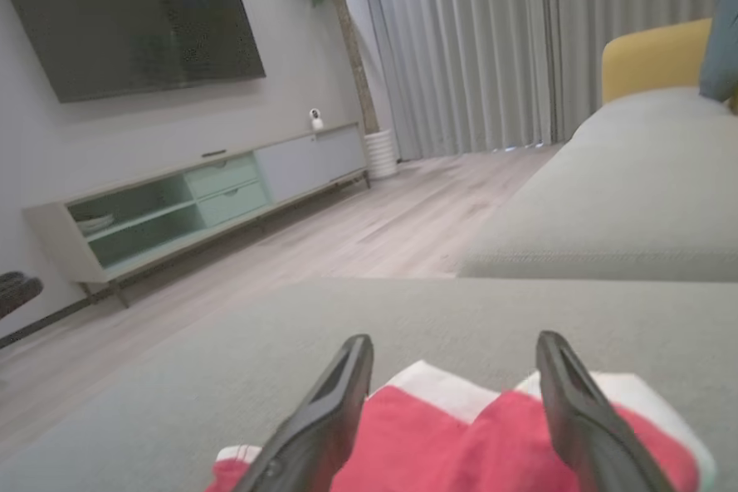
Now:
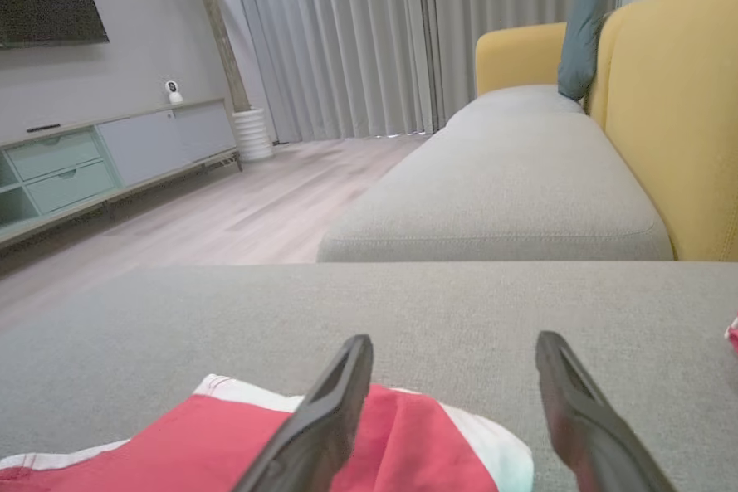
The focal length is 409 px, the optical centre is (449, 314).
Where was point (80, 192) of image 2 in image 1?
[241, 208]
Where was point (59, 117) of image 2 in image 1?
[224, 144]
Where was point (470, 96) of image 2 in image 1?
[593, 105]
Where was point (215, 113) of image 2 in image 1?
[350, 135]
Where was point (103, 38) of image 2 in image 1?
[261, 74]
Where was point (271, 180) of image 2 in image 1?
[396, 196]
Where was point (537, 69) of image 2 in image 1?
[671, 71]
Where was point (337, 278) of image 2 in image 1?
[498, 295]
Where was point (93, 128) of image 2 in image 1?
[252, 152]
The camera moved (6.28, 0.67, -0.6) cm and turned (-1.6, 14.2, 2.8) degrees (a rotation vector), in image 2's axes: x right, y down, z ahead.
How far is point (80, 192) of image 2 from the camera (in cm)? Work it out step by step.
In image 1: (241, 208)
Lens distortion: too large to triangulate
Estimated depth ≈ 191.7 cm
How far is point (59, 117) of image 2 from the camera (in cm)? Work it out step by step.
In image 1: (224, 144)
Lens distortion: too large to triangulate
Estimated depth ≈ 208.1 cm
